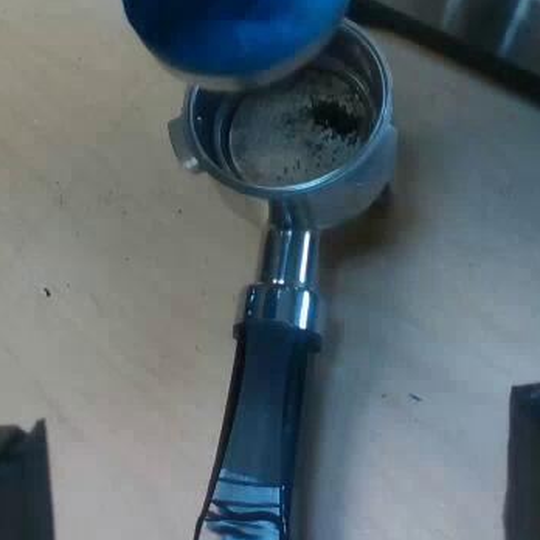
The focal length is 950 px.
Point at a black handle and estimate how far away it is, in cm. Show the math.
Position in the image: (242, 523)
Edges: (217, 452), (294, 464)
Size in the image = √((294 − 217)² + (464 − 452)²) = 78 px
Real size ≈ 2.1 cm
Distance = focal length × real size ÷ size in the image = 950 × 2.1 ÷ 78 = 25.6 cm
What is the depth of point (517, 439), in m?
0.112
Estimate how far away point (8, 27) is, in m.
0.385
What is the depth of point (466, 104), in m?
0.327
